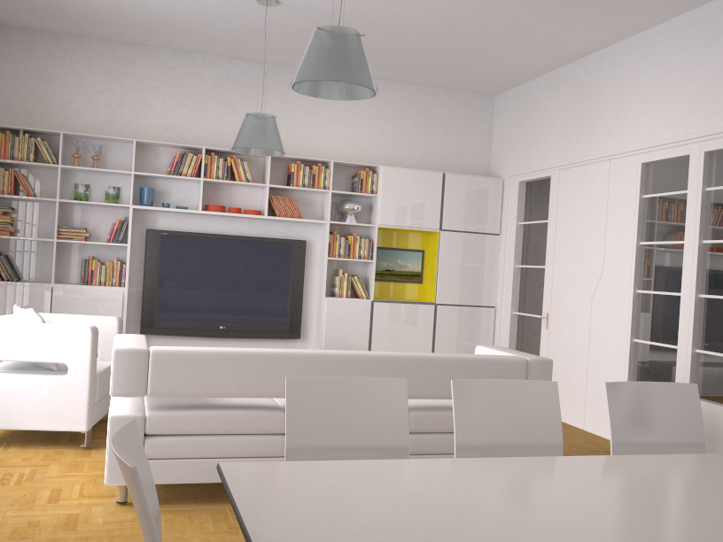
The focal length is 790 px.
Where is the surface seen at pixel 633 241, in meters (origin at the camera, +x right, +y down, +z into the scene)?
(2.29, -0.25, 6.54)

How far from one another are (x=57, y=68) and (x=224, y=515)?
5555 millimetres

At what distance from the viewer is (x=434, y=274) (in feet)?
28.9

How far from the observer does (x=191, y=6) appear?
682 centimetres

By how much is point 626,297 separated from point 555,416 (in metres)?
3.74

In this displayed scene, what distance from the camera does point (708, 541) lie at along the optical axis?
190cm

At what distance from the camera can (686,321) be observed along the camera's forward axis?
5.85 m

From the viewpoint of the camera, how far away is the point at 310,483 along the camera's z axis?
2.24m

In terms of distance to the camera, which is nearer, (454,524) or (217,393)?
(454,524)

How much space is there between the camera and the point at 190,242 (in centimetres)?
820

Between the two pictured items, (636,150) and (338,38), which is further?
(636,150)

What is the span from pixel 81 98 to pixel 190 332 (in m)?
2.60

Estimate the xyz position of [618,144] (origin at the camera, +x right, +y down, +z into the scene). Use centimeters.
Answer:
(226, -111, 684)

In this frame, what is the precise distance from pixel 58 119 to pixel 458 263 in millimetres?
4433

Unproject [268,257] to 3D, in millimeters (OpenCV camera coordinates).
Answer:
(-995, -146, 8432)

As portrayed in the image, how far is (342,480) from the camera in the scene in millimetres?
2288

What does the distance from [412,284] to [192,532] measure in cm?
541

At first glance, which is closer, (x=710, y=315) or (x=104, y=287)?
(x=710, y=315)

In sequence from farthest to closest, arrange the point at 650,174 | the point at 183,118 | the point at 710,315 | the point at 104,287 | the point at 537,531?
the point at 183,118 > the point at 104,287 > the point at 650,174 > the point at 710,315 > the point at 537,531

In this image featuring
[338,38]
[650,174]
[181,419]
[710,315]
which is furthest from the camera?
[650,174]

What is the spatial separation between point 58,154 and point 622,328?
563 centimetres

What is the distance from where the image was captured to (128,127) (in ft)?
26.8

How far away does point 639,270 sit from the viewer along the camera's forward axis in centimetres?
651
